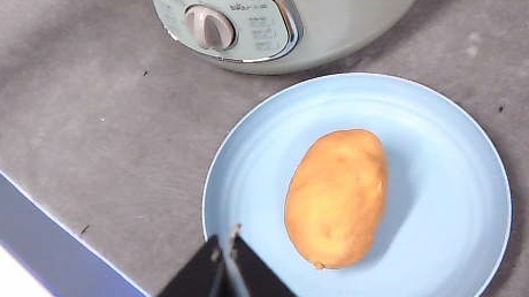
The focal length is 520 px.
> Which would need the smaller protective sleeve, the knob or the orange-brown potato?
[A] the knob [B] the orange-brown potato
A
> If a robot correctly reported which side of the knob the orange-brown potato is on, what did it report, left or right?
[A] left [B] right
B
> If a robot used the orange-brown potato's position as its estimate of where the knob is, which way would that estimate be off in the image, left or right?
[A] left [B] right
B
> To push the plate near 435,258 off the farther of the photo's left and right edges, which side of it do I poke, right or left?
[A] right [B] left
A
